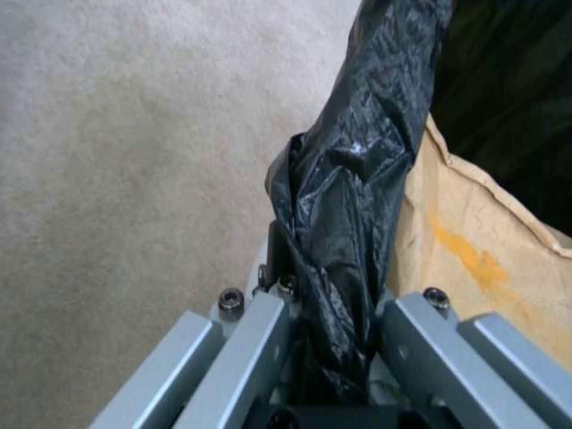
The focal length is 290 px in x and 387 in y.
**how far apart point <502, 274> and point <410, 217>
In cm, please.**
5.2 cm

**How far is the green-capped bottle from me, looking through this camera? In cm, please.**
Can't see any green-capped bottle

